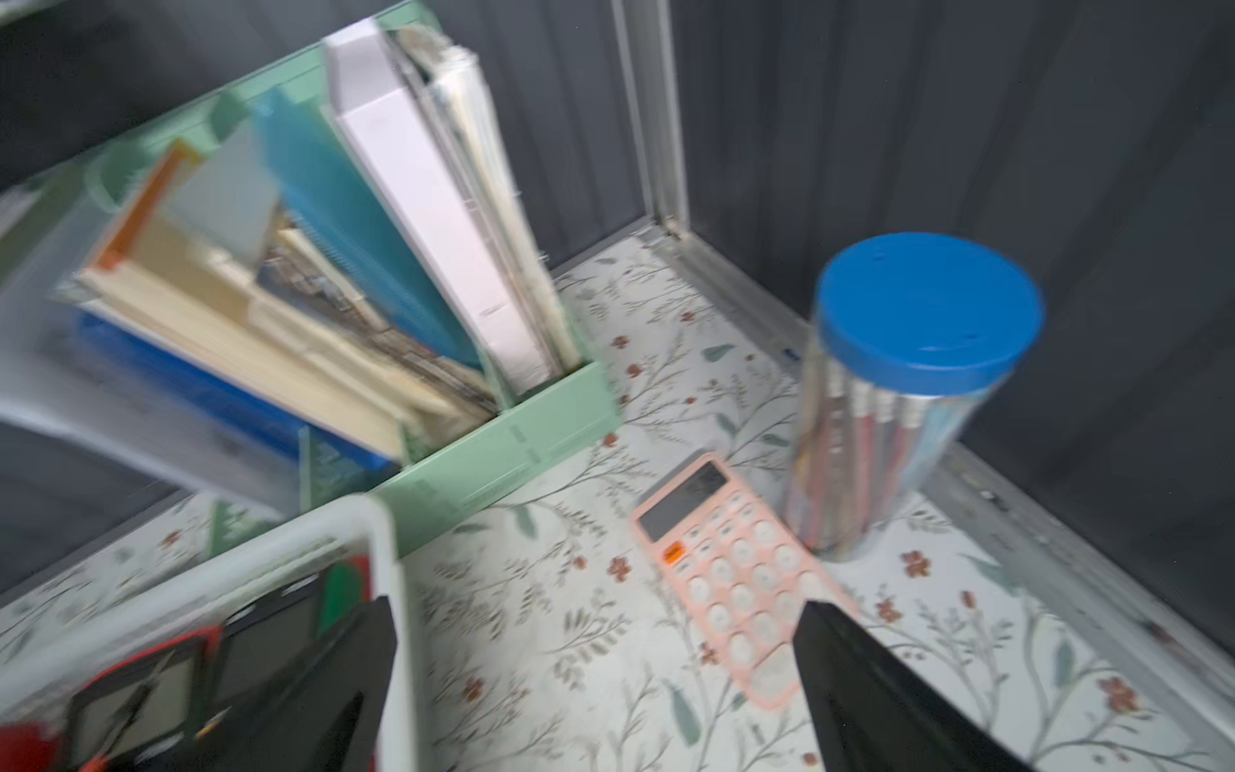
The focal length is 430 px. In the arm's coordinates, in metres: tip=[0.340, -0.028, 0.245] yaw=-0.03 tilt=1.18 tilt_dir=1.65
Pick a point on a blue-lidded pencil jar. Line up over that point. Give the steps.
Blue-lidded pencil jar: pixel (922, 301)
Spot straight below the gripper: (696, 720)
Offset right in the picture ≈ 0.116 m
Offset up in the picture ≈ 0.103 m
Picture right, in the arm's axes = (cos(yaw), sin(yaw)) = (cos(-0.03), sin(-0.03)) = (1.000, -0.030)
Picture up, in the arm's axes = (-sin(yaw), cos(yaw)) = (0.030, 1.000)
Move = offset right × picture right + offset up × picture up = 0.116 × (1.000, -0.030) + 0.103 × (0.030, 1.000) = (0.119, 0.100) m
New position = tip + move = (0.340, -0.028) + (0.119, 0.100) = (0.459, 0.072) m
Length of the move = √(0.119² + 0.100²) = 0.155 m
Lined up to begin with (within 0.02 m)? 0.155 ≥ 0.02, so no
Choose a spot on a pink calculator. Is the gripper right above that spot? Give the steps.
Pink calculator: pixel (729, 574)
Spot straight below the gripper: (696, 720)
Offset right in the picture ≈ 0.035 m
Offset up in the picture ≈ 0.077 m
Picture right, in the arm's axes = (cos(yaw), sin(yaw)) = (cos(-0.03), sin(-0.03)) = (1.000, -0.030)
Picture up, in the arm's axes = (-sin(yaw), cos(yaw)) = (0.030, 1.000)
Move = offset right × picture right + offset up × picture up = 0.035 × (1.000, -0.030) + 0.077 × (0.030, 1.000) = (0.037, 0.076) m
New position = tip + move = (0.340, -0.028) + (0.037, 0.076) = (0.377, 0.048) m
Length of the move = √(0.037² + 0.076²) = 0.085 m
Lined up (within 0.02 m)? 0.085 ≥ 0.02, so no
